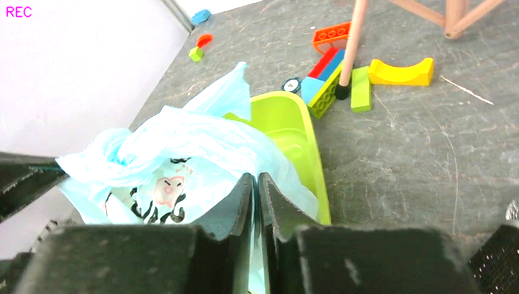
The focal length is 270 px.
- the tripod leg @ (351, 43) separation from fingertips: 261 millimetres
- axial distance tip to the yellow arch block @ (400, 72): 228 millimetres
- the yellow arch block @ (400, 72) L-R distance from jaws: right: 197 millimetres
